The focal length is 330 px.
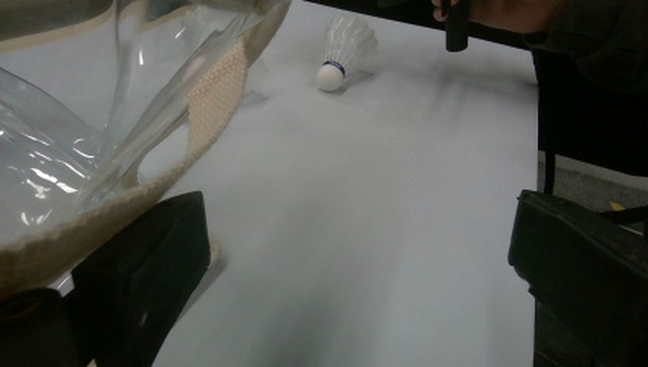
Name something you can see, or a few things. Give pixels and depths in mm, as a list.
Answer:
- shuttlecock (346, 48): 333 mm

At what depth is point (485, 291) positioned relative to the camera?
0.580ft

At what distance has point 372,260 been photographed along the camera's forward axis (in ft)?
0.61

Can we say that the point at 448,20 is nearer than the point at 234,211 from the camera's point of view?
No

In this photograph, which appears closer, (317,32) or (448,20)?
(448,20)

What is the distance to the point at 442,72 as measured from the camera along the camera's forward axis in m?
0.40

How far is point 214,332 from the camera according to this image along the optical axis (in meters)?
0.15

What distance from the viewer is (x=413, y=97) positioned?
0.34 m

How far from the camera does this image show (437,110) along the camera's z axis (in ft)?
1.07

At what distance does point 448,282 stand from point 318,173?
4.31 inches

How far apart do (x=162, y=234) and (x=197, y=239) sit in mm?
14

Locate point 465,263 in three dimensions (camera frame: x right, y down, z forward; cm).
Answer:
(8.1, 4.6, 18.9)

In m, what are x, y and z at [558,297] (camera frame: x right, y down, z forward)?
(0.054, 0.026, 0.076)

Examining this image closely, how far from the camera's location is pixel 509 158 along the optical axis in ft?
0.90

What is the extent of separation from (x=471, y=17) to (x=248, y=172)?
28.2cm

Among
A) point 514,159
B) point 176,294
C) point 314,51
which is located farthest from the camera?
point 314,51

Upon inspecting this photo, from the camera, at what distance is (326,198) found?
218mm

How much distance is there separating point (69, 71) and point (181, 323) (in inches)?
11.83
